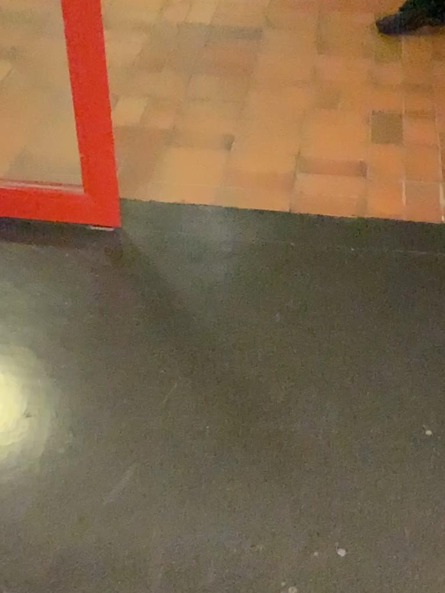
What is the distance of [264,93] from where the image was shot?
121 inches

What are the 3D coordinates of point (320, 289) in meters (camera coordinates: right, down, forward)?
(0.24, -0.02, 2.25)

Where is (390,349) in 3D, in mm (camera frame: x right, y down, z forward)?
(378, 121, 2076)

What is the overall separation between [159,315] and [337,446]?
562 millimetres

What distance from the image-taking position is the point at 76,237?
2438mm

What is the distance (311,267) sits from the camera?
2.32 m

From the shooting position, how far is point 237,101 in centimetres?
302

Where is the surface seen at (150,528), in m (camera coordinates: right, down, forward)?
(-0.13, 0.43, 1.69)

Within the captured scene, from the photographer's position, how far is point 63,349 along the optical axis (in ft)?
6.83

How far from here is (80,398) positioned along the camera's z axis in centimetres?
196

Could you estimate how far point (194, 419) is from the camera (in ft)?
6.27

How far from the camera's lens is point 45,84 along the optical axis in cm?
312

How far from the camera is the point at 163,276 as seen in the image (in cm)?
229
